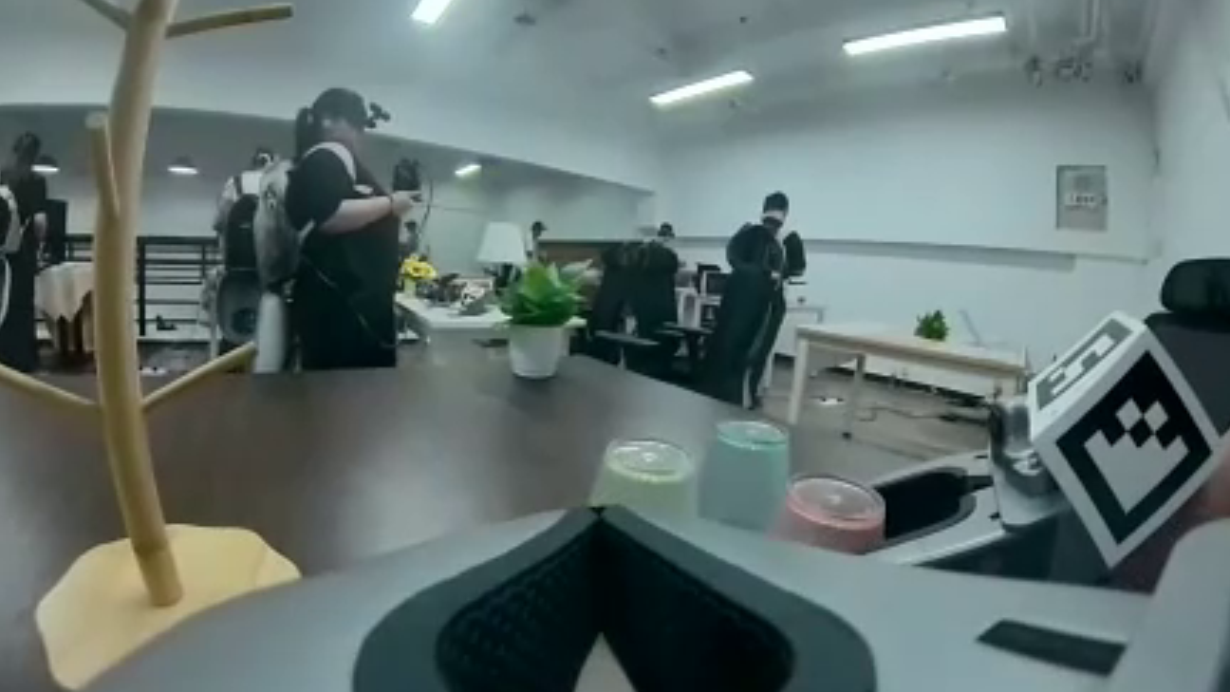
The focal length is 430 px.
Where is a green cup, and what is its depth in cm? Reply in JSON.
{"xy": [647, 476], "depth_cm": 23.9}
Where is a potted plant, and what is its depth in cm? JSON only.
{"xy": [539, 306], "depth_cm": 74.5}
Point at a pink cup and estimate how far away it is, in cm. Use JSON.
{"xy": [829, 514], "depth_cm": 18.5}
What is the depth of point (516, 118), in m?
4.749
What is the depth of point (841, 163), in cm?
419.6
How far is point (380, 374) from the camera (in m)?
0.696
